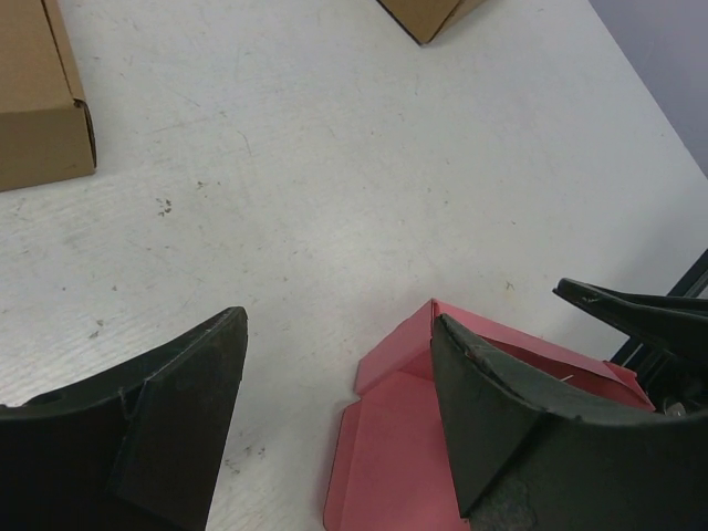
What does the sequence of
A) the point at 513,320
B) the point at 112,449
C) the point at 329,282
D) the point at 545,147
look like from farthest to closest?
the point at 545,147 → the point at 513,320 → the point at 329,282 → the point at 112,449

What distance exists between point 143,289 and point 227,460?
4.08 inches

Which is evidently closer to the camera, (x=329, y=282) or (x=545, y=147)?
(x=329, y=282)

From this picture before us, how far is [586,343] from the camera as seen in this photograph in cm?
37.4

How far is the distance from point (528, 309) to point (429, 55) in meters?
0.248

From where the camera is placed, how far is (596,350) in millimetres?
377

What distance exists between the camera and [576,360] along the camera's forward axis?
0.221 metres

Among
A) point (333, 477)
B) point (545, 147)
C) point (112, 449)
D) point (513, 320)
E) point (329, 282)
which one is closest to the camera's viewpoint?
point (112, 449)

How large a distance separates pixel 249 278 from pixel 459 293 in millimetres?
159

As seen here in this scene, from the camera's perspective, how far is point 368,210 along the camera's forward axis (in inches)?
12.60

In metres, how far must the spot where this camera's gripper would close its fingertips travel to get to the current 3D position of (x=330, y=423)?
0.133

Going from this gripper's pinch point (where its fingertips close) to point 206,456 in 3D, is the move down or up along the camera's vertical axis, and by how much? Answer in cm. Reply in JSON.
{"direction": "down", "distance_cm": 3.1}

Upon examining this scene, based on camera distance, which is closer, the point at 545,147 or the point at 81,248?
the point at 81,248

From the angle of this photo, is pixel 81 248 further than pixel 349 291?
No

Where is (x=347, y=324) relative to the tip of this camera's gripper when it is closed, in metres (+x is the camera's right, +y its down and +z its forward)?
(0.003, 0.018, 0.135)

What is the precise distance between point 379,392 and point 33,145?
0.729ft

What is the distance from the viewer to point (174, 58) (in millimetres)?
291

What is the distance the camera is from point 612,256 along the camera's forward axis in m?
0.428

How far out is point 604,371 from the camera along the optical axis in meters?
0.227

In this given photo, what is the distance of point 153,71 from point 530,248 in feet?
1.060

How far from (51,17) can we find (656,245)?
1.803 ft

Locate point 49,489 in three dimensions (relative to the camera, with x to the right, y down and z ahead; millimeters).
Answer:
(-41, 30, 58)

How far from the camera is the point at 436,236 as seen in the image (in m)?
0.339

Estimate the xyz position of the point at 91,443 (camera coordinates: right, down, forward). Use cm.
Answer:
(-3.8, 2.5, 6.3)

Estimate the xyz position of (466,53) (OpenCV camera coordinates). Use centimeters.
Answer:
(11.4, -21.5, 42.9)

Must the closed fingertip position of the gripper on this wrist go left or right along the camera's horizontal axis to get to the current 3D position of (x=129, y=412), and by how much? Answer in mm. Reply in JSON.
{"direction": "left", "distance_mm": 33}

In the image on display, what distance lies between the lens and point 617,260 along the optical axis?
42.9 centimetres
